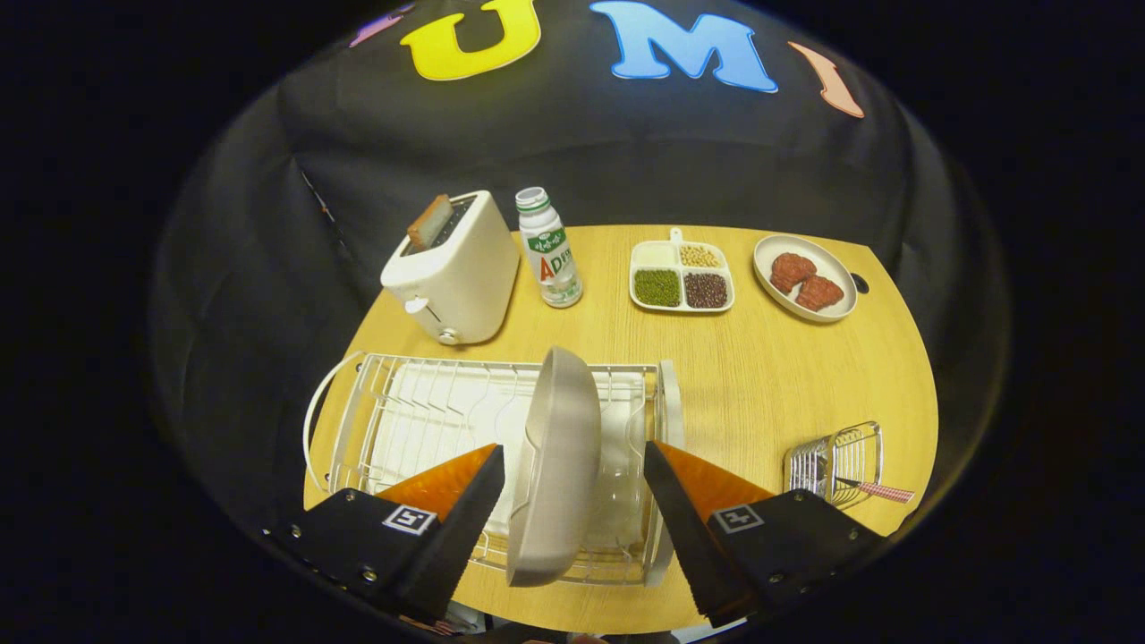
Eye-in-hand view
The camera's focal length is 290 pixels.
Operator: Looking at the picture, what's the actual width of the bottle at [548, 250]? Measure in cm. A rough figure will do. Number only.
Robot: 5
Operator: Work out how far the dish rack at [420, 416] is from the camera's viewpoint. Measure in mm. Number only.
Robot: 344
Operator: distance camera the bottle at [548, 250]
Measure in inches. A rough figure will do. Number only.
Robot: 13
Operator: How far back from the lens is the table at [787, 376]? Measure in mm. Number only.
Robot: 313
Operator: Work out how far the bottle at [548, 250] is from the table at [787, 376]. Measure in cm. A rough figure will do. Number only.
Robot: 36
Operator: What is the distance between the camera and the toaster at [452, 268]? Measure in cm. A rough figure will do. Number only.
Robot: 30
